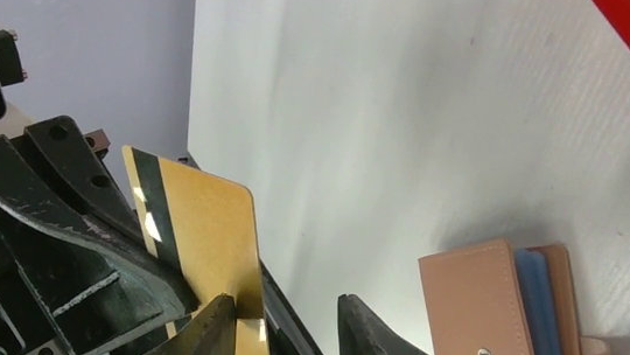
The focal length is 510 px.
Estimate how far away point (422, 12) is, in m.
0.27
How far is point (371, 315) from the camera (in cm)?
12.1
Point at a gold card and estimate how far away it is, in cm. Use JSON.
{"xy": [195, 207], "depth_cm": 14.1}
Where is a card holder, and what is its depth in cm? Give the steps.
Pixel: (487, 306)
Endpoints: (432, 335), (576, 311)
Size in the image = sqrt((576 - 432)^2 + (335 - 311)^2) = 146 px
Actual size: about 7.0 cm
Depth = focal length * actual size / size in the image = 510 * 7.0 / 146 = 24.5 cm
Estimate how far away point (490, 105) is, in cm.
24.2
